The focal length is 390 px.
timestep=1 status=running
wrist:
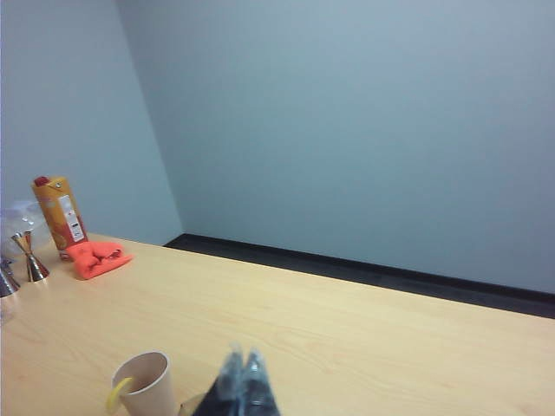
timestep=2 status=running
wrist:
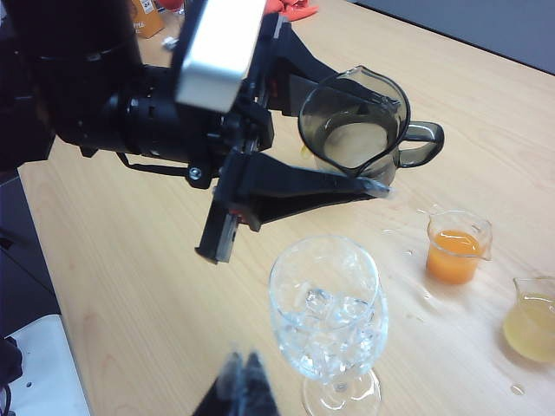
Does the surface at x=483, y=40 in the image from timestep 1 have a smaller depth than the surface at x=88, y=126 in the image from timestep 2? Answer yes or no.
No.

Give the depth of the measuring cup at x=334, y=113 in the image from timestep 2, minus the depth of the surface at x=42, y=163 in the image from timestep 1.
-1.74 m.

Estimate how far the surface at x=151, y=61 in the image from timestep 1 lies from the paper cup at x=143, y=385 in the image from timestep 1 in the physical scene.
Approx. 2.07 m.

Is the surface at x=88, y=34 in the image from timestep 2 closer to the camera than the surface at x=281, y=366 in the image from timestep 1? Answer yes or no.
Yes.

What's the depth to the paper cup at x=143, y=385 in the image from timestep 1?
Approx. 0.56 m.

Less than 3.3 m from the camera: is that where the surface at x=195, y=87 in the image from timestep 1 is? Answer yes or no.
Yes.

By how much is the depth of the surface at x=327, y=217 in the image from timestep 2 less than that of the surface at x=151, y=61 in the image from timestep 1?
1.73 m.

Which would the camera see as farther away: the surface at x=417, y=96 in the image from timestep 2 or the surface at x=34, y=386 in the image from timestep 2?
The surface at x=417, y=96 in the image from timestep 2.

